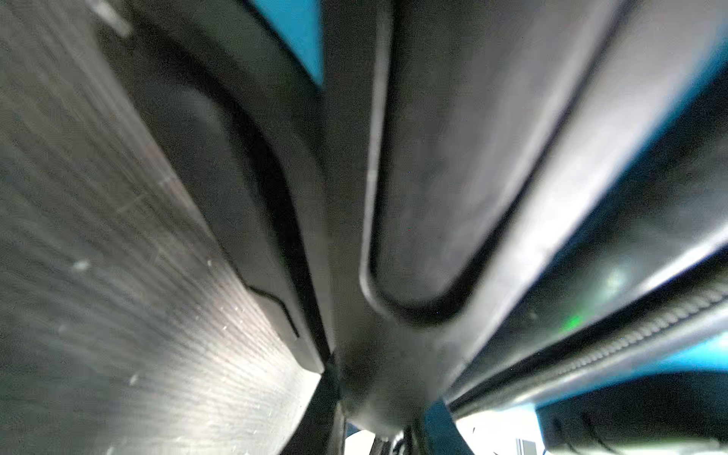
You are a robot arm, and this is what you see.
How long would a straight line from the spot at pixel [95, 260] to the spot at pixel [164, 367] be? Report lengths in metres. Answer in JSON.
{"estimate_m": 0.041}
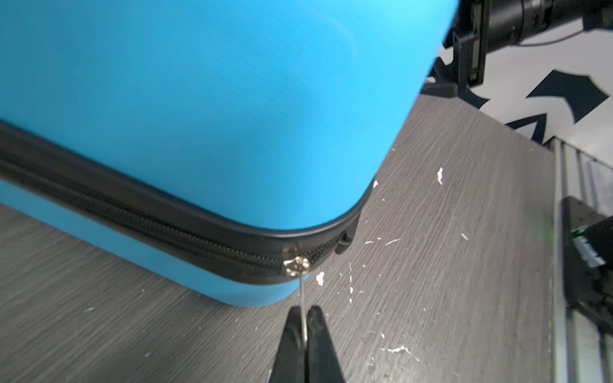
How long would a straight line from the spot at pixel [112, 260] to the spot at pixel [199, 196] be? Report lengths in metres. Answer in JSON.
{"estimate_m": 0.148}
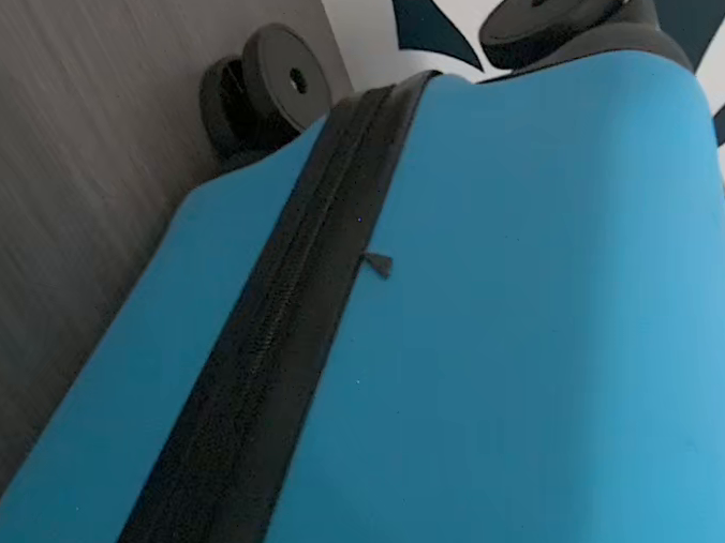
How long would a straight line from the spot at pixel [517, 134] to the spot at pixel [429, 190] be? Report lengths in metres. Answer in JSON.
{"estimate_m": 0.029}
